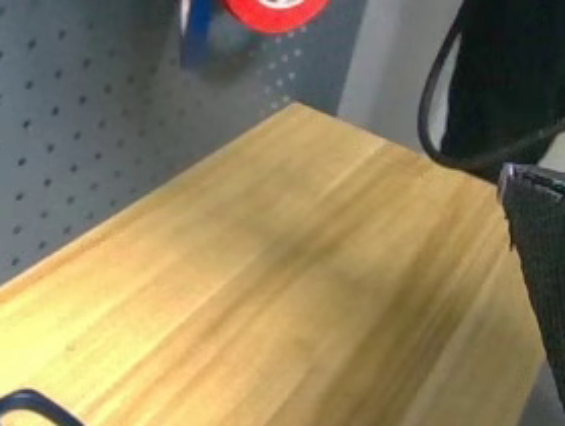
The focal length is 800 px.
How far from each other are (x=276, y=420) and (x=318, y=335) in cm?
7.6

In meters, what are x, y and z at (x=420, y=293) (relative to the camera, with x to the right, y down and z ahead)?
(0.088, 0.052, 0.559)

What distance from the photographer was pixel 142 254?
521mm

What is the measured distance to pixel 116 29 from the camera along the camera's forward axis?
17.68 inches

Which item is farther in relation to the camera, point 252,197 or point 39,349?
point 252,197

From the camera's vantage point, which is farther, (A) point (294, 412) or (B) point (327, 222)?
(B) point (327, 222)

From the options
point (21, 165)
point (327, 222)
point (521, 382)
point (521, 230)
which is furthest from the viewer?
point (327, 222)

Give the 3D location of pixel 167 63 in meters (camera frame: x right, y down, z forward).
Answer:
(-0.077, -0.099, 0.523)

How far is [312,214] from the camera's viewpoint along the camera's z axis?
60.9 cm

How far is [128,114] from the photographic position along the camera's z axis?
1.657ft

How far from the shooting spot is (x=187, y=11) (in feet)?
1.650

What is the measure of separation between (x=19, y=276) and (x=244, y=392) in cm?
15.1

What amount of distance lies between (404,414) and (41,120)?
0.256 metres

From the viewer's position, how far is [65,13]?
406 millimetres

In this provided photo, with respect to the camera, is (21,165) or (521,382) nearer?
(21,165)

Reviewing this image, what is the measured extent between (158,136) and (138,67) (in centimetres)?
7.5

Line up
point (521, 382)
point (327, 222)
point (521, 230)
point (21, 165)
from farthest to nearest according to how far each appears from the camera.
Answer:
point (327, 222) > point (521, 382) > point (21, 165) > point (521, 230)

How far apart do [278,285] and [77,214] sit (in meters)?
0.136

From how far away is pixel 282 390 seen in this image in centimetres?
45.5

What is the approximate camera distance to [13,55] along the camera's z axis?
385 mm

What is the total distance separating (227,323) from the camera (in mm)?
488

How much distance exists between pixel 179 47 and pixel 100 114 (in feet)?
0.266

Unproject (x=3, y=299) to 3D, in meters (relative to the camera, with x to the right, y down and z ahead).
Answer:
(-0.163, 0.051, 0.457)
